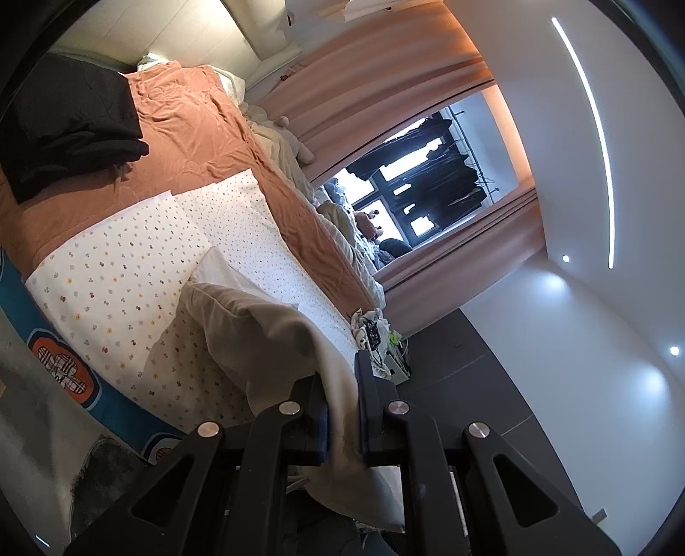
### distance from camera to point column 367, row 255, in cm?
~226 centimeters

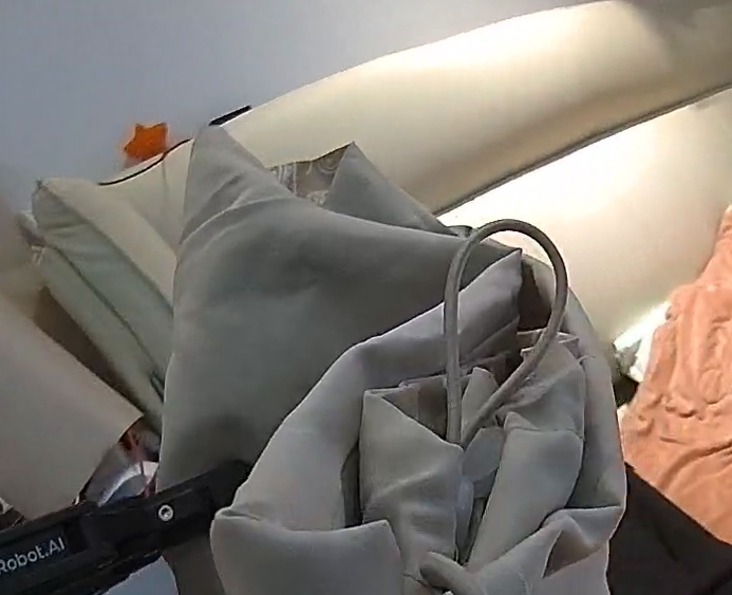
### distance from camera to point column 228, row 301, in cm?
~17 centimeters

